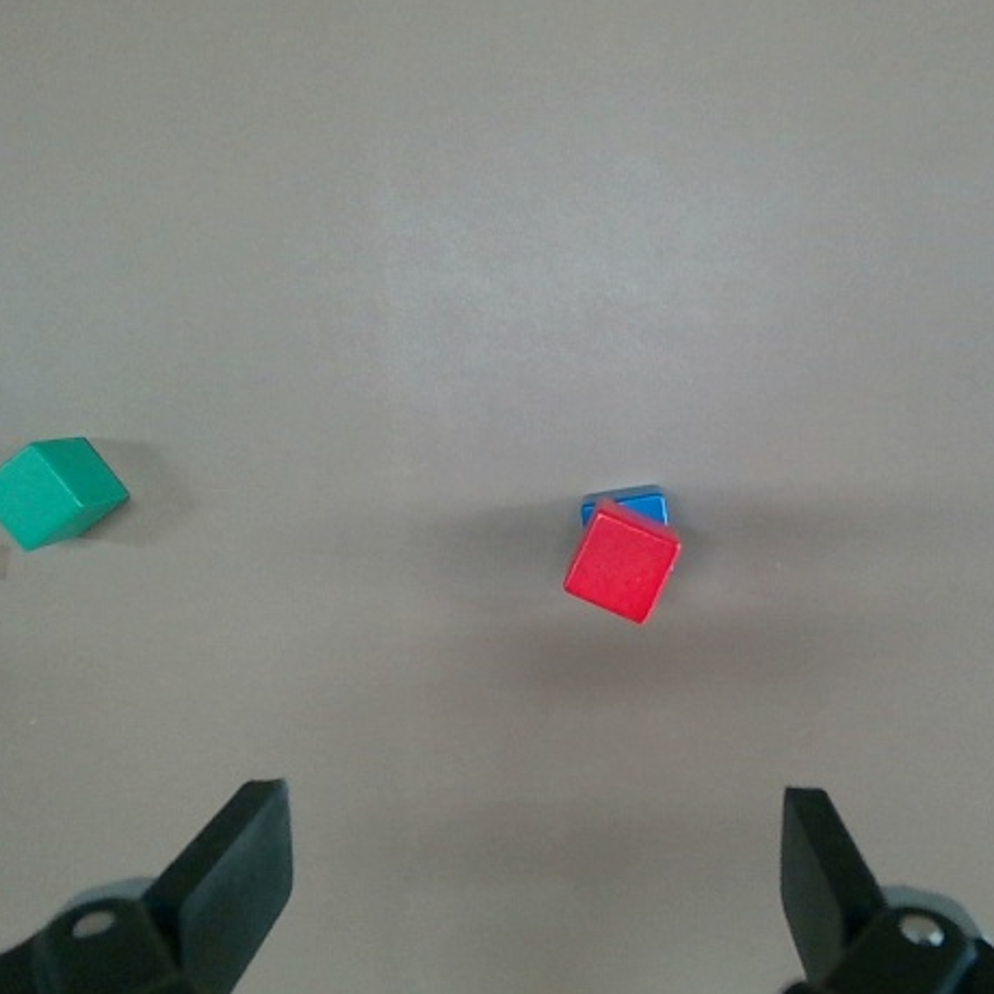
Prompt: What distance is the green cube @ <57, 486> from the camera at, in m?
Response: 0.499

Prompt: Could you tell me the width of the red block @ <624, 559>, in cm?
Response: 5.0

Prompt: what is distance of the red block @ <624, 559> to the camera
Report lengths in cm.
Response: 44.6

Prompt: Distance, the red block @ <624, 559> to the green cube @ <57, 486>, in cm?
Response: 34.5

